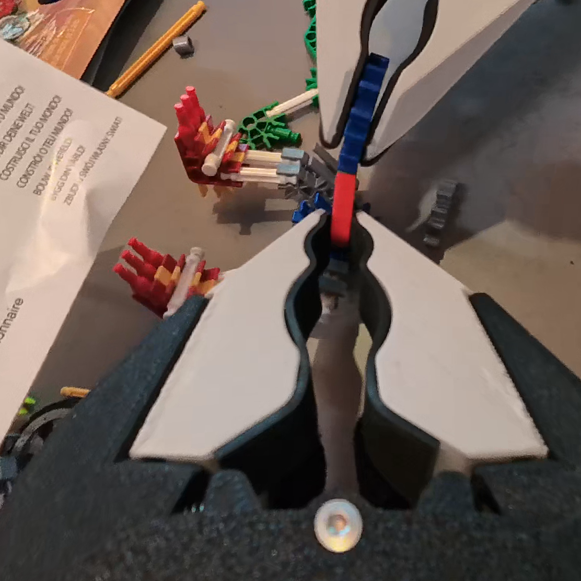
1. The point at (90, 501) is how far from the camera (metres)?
Close to 0.064 metres.
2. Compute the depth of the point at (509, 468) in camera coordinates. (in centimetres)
Approximately 6.0 centimetres.
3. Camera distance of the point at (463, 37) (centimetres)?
Roughly 10.4 centimetres.
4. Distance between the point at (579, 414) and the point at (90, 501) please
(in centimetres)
Around 7.4 centimetres.
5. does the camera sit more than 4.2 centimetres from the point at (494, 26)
yes
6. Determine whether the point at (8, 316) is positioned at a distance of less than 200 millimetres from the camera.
yes
